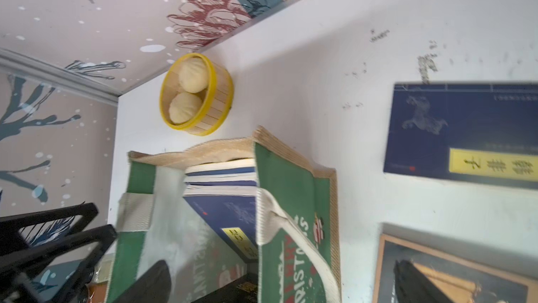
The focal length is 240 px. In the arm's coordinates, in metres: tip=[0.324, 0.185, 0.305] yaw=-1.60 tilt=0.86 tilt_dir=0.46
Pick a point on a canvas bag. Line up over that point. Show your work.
Canvas bag: pixel (304, 268)
Where the gripper would land: (380, 226)
Error right in the picture ≈ -0.074 m
Error up in the picture ≈ -0.040 m
Picture right, in the arm's axes = (cos(yaw), sin(yaw)) = (cos(-1.60), sin(-1.60)) = (-0.029, -1.000)
Picture up, in the arm's axes = (-sin(yaw), cos(yaw)) = (1.000, -0.029)
Move = error right × picture right + error up × picture up = -0.074 × (-0.029, -1.000) + (-0.040) × (1.000, -0.029) = (-0.038, 0.075) m
Goal = tip + move = (0.324, 0.185) + (-0.038, 0.075) = (0.286, 0.260) m
Distance to move = √((-0.038)² + 0.075²) = 0.084 m
Lined up already (within 0.02 m)? 0.084 ≥ 0.02, so no
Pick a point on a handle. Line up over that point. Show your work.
Handle: pixel (273, 219)
Where the gripper would land: (380, 226)
Error right in the picture ≈ -0.054 m
Error up in the picture ≈ 0.014 m
Picture right, in the arm's axes = (cos(yaw), sin(yaw)) = (cos(-1.60), sin(-1.60)) = (-0.029, -1.000)
Picture up, in the arm's axes = (-sin(yaw), cos(yaw)) = (1.000, -0.029)
Move = error right × picture right + error up × picture up = -0.054 × (-0.029, -1.000) + 0.014 × (1.000, -0.029) = (0.016, 0.054) m
Goal = tip + move = (0.324, 0.185) + (0.016, 0.054) = (0.340, 0.239) m
Distance to move = √(0.016² + 0.054²) = 0.056 m
Lined up already (within 0.02 m)? 0.056 ≥ 0.02, so no
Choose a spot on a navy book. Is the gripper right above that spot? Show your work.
Navy book: pixel (482, 133)
Where the gripper would land: (380, 226)
Error right in the picture ≈ 0.132 m
Error up in the picture ≈ 0.110 m
Picture right, in the arm's axes = (cos(yaw), sin(yaw)) = (cos(-1.60), sin(-1.60)) = (-0.029, -1.000)
Picture up, in the arm's axes = (-sin(yaw), cos(yaw)) = (1.000, -0.029)
Move = error right × picture right + error up × picture up = 0.132 × (-0.029, -1.000) + 0.110 × (1.000, -0.029) = (0.106, -0.135) m
Goal = tip + move = (0.324, 0.185) + (0.106, -0.135) = (0.430, 0.050) m
Distance to move = √(0.106² + (-0.135)²) = 0.172 m
Lined up (within 0.02 m)? 0.172 ≥ 0.02, so no
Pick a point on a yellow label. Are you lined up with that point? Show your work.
Yellow label: pixel (479, 163)
Where the gripper would land: (380, 226)
Error right in the picture ≈ 0.123 m
Error up in the picture ≈ 0.075 m
Picture right, in the arm's axes = (cos(yaw), sin(yaw)) = (cos(-1.60), sin(-1.60)) = (-0.029, -1.000)
Picture up, in the arm's axes = (-sin(yaw), cos(yaw)) = (1.000, -0.029)
Move = error right × picture right + error up × picture up = 0.123 × (-0.029, -1.000) + 0.075 × (1.000, -0.029) = (0.071, -0.125) m
Goal = tip + move = (0.324, 0.185) + (0.071, -0.125) = (0.395, 0.060) m
Distance to move = √(0.071² + (-0.125)²) = 0.144 m
Lined up (within 0.02 m)? 0.144 ≥ 0.02, so no
